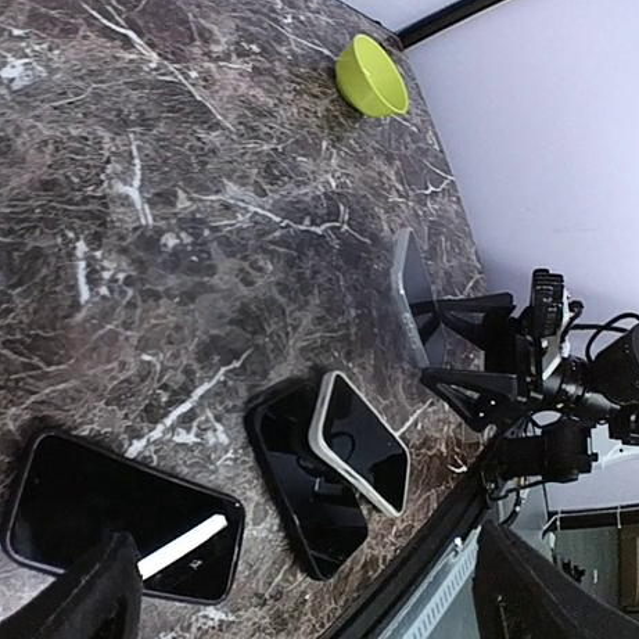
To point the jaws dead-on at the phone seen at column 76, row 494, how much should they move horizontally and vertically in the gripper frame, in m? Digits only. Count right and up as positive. -0.118, -0.089
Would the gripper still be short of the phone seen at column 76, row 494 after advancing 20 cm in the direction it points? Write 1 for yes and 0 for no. 0
